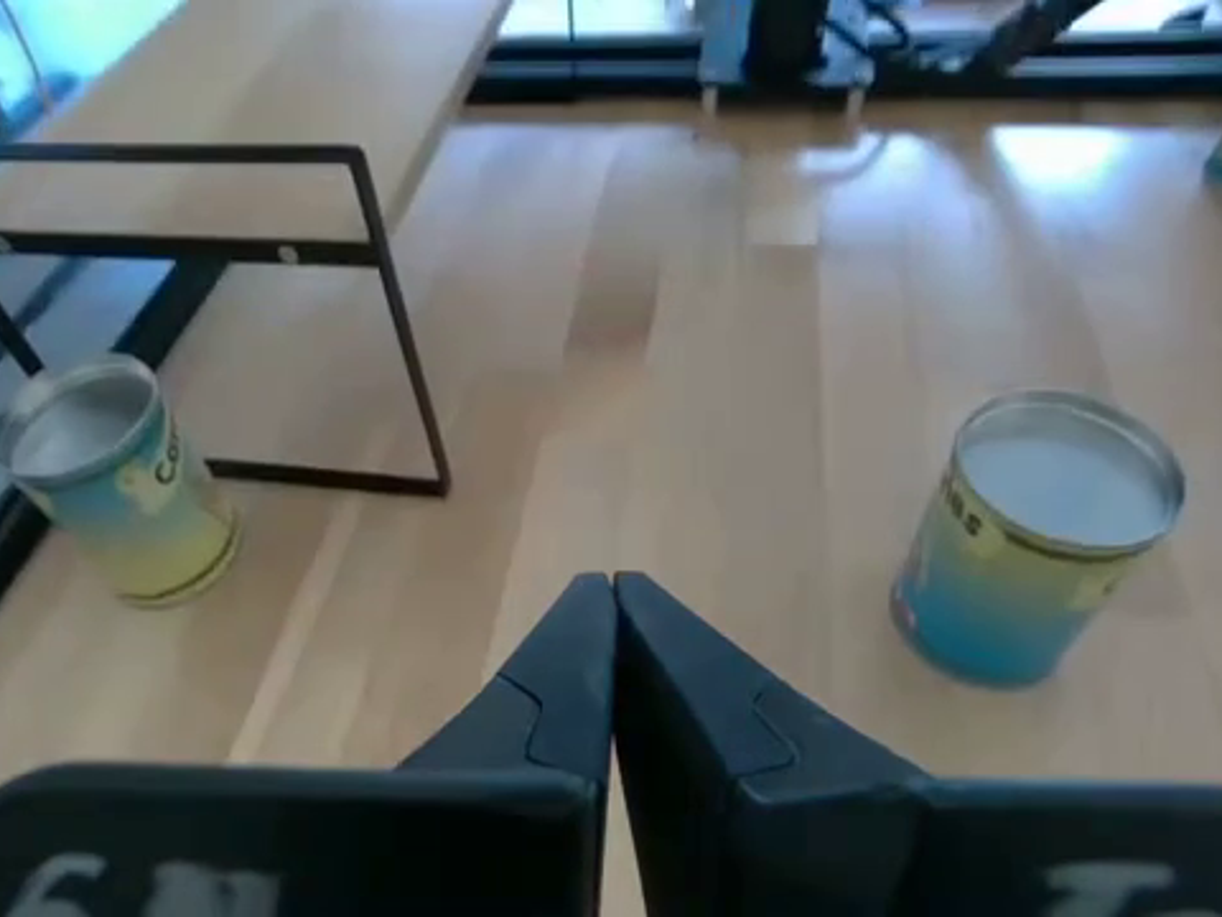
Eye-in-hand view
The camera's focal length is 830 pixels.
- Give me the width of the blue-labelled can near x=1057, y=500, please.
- 0.065 m.
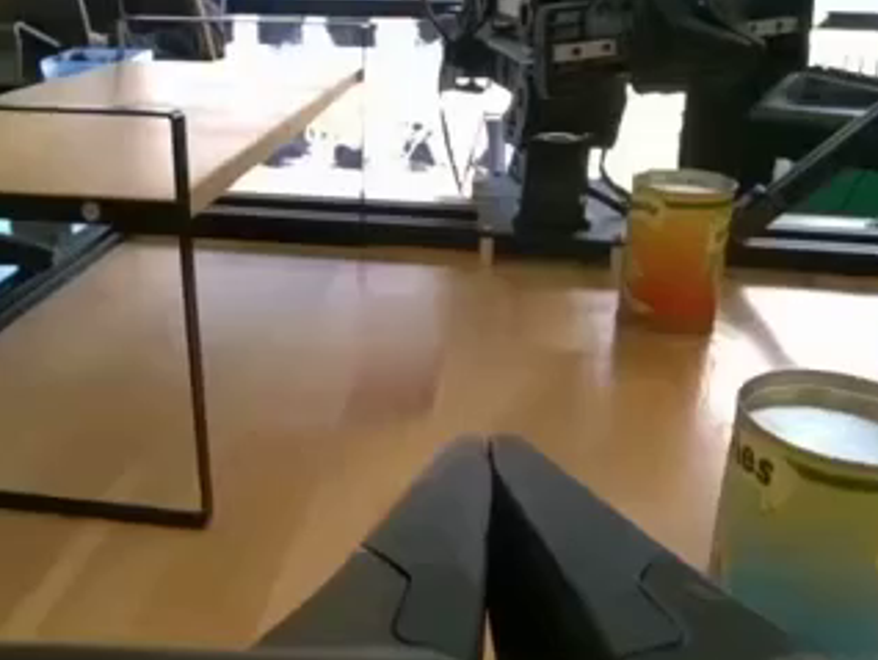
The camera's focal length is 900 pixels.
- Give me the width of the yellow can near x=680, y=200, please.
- 0.062 m.
